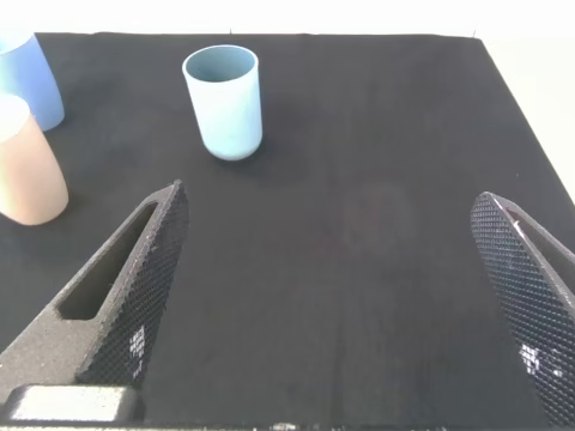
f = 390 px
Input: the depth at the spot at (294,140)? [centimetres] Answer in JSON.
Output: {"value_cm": 45}
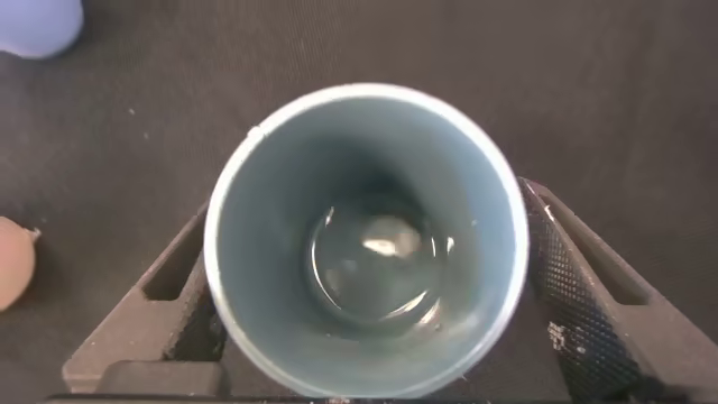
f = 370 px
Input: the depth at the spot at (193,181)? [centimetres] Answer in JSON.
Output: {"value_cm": 20}
